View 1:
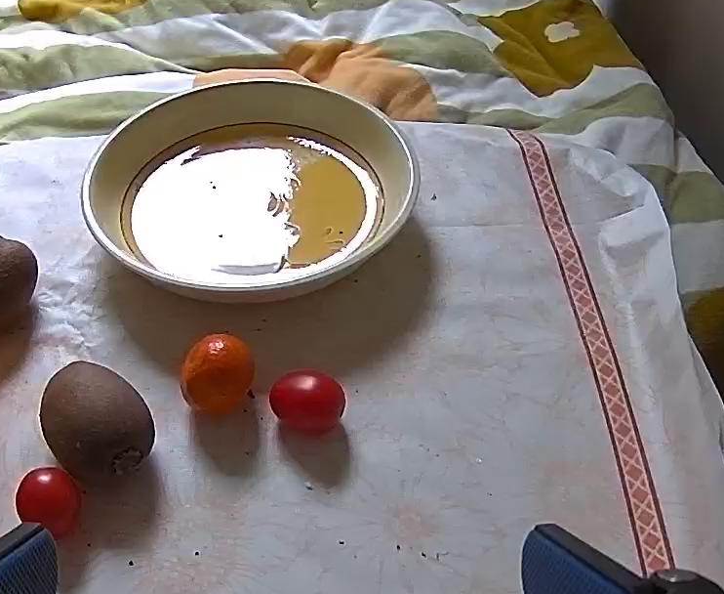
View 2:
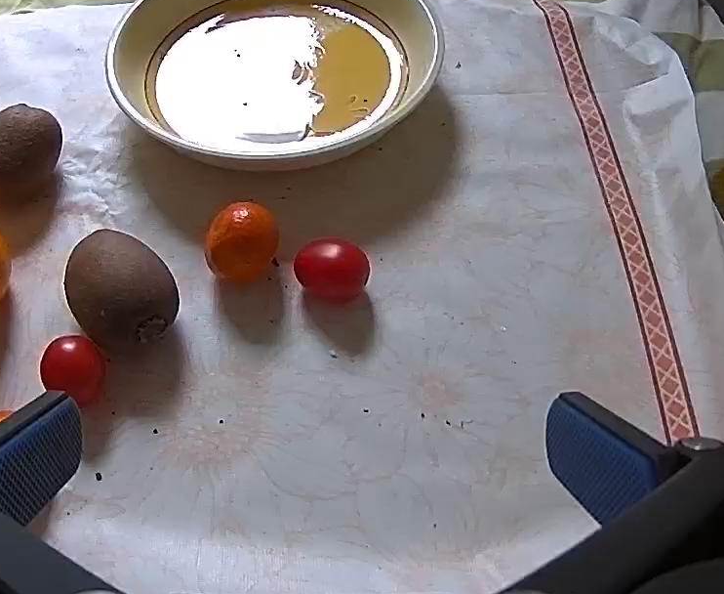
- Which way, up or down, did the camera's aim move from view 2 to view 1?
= up
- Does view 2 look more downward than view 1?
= yes
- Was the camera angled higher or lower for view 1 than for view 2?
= higher
